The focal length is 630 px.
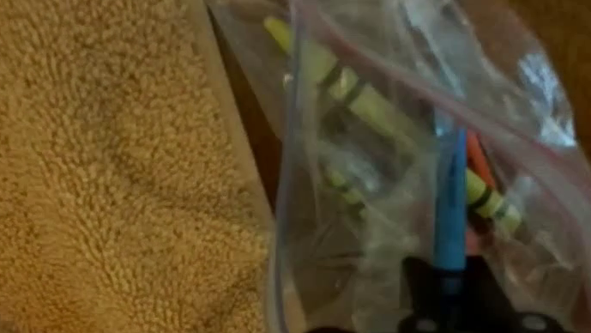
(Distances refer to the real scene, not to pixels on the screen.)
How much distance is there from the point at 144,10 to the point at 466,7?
8.1cm

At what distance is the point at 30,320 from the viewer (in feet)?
0.63

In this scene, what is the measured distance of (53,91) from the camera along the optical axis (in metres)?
0.17

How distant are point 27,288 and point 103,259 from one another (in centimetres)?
2.7

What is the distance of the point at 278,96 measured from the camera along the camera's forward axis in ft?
0.56

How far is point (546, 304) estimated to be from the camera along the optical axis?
6.82 inches

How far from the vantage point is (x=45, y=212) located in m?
0.18

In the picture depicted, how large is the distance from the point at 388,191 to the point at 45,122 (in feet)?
0.30

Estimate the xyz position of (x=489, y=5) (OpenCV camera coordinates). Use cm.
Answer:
(5.0, -4.1, 16.3)

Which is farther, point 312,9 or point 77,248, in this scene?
point 77,248

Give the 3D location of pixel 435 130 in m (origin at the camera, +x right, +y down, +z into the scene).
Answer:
(0.035, -0.009, 0.156)

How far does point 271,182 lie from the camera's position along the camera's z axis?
0.18 m

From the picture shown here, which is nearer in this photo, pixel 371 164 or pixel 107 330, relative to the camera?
pixel 371 164

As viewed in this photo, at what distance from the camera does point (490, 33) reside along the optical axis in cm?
16.2

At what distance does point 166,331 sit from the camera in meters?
0.19
